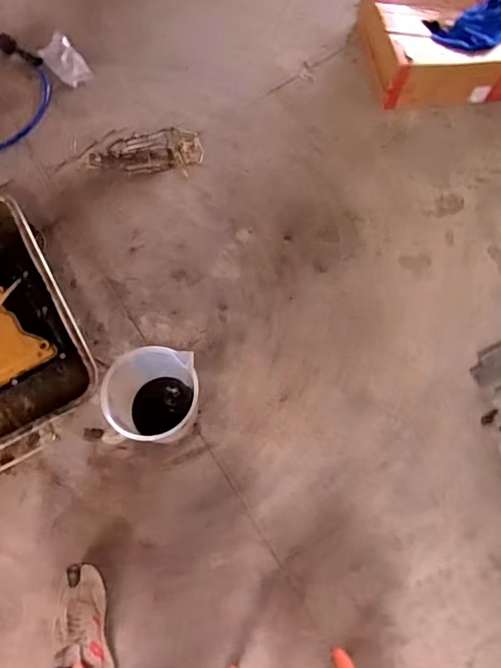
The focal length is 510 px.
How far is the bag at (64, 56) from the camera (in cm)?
155.8
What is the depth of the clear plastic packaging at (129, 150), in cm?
146.6
